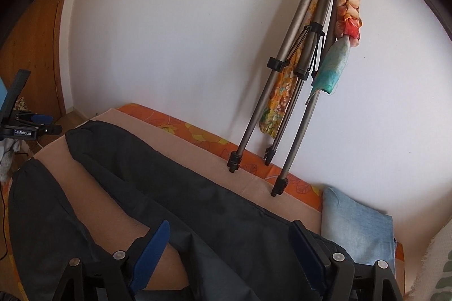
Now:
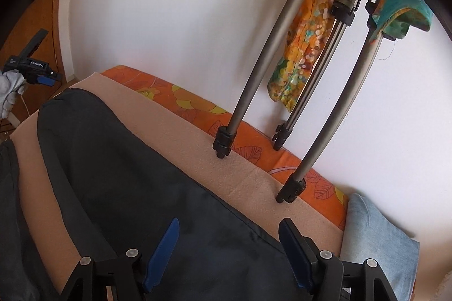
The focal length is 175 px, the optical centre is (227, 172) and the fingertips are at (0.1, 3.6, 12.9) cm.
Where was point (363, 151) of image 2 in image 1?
[325, 157]
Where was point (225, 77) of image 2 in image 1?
[227, 117]
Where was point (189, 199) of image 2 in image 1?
[219, 195]
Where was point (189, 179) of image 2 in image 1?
[215, 184]
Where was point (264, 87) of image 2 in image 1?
[255, 124]
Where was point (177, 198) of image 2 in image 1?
[211, 195]
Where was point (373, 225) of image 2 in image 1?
[343, 205]
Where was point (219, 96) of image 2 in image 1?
[222, 129]
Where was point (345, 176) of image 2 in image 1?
[317, 177]
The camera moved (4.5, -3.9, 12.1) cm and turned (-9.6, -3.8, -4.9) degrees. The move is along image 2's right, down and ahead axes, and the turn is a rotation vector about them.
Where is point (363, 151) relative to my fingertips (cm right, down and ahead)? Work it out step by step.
Same point in image 1: (325, 157)
Lens distortion: too large to triangulate
Estimated depth ≈ 21.8 cm
Right of the camera ≈ 21.8 cm
Down from the camera ≈ -3.4 cm
From the fingertips = (right, down, depth) - fingertips = (21.8, -3.4, 21.8) - (0.1, 3.6, 12.9) = (21.7, -7.0, 8.9) cm
Is that point where the fingertips would close? no
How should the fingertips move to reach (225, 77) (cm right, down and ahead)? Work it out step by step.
Same point in image 1: (227, 117)
Lens distortion: large, but it mostly cancels out here
Without the rotation = (227, 117) rotated by (9.6, 3.8, 4.9) degrees = (245, 83)
Disparity in x = 245 - 225 = 20 px
Pixels from centre = 245 - 227 = 18 px
Depth = (focal length × move right - pixels from centre × move ahead) / disparity = (175 × 4.5 - 18 × 12.1) / 20 = (787.5 - 217.8) / 20 = 569.7 / 20 = 28.5 cm
Right of the camera ≈ -0.5 cm
Down from the camera ≈ -17.4 cm
From the fingertips = (right, down, depth) - fingertips = (-0.5, -17.4, 28.5) - (0.1, 3.6, 12.9) = (-0.6, -21.0, 15.6) cm
Is that point where the fingertips would close? no
